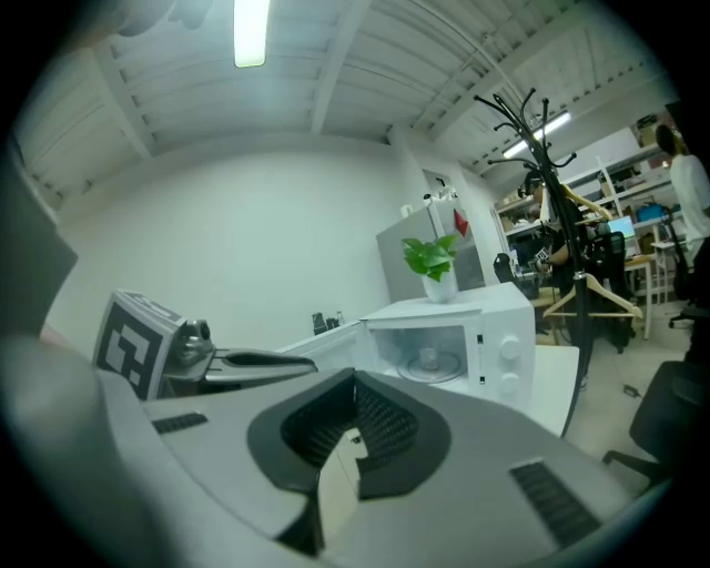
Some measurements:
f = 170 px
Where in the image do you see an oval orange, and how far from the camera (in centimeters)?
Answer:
Not in the image.
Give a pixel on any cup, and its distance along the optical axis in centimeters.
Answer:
(x=428, y=361), 45.6 centimeters
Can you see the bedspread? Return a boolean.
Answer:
False
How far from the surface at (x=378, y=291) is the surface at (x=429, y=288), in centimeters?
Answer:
84.1
